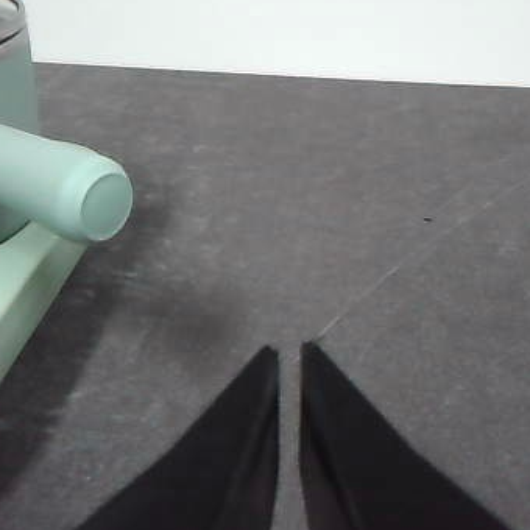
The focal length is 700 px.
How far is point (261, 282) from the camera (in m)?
0.392
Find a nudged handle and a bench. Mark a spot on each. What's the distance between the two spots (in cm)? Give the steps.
Nudged handle: at (27, 173), depth: about 24.3 cm
Bench: at (477, 236), depth: about 44.4 cm
Offset in the image plane: about 21.2 cm
Depth offset = 44.4 - 24.3 = 20.1 cm
Total distance = sqrt(offset in the image plane^2 + depth offset^2) = sqrt(21.2^2 + 20.1^2) = 29.2 cm
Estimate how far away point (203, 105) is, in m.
0.639
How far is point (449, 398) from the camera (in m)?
0.317
